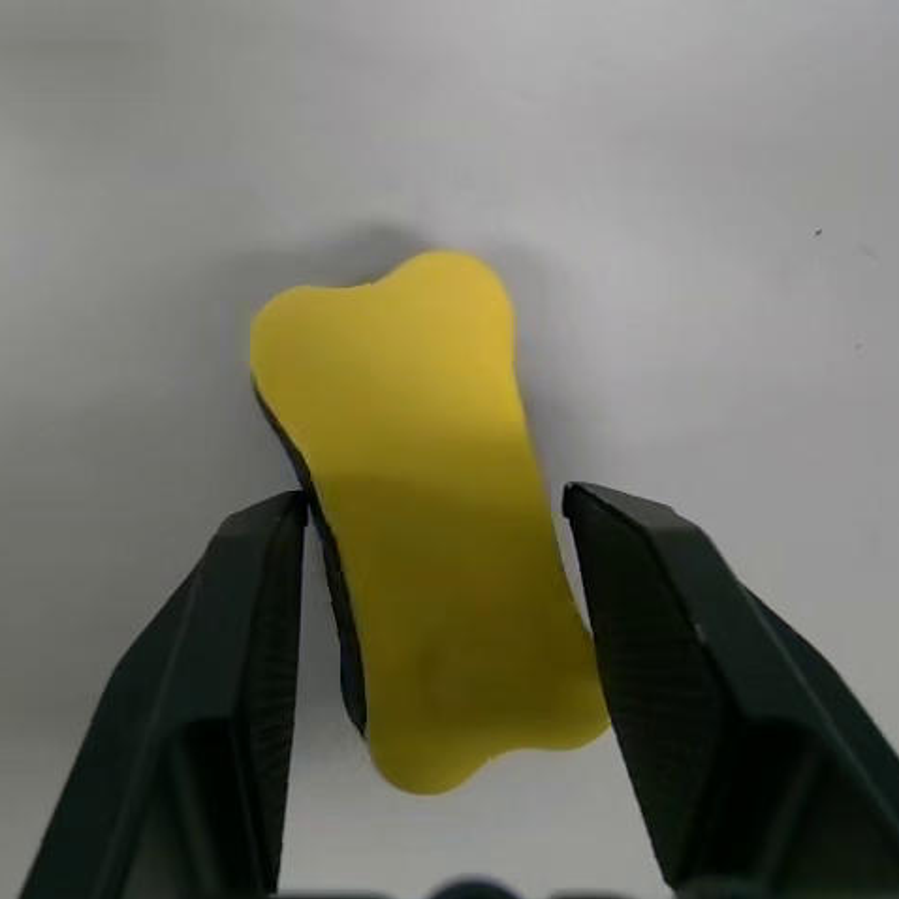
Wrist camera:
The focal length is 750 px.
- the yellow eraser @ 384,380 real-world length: 6cm.
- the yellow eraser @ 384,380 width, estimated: 3cm.
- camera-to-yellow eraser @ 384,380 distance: 10cm.
